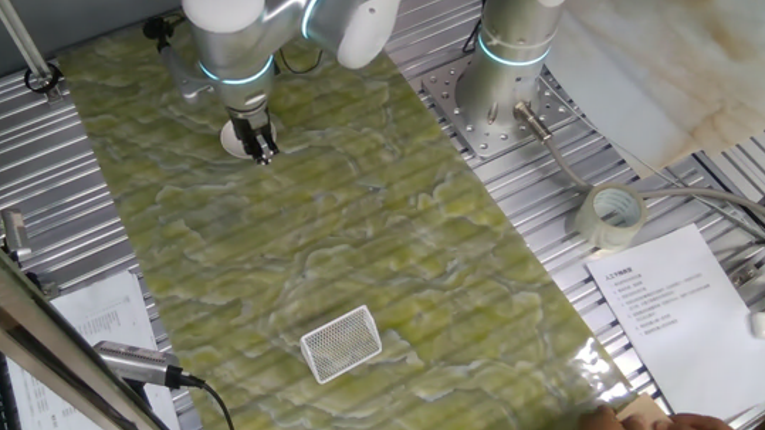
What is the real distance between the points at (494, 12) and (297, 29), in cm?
38.1
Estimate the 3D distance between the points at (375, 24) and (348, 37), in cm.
3.6
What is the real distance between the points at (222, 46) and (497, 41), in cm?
50.2
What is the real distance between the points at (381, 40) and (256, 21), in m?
0.162
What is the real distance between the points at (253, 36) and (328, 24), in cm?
9.3
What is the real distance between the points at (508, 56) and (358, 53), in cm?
38.6
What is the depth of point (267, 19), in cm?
78.8
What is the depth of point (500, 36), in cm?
107.7
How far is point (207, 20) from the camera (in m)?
0.748
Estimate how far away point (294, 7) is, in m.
0.802
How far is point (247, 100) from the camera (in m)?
0.918
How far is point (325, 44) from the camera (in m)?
0.829
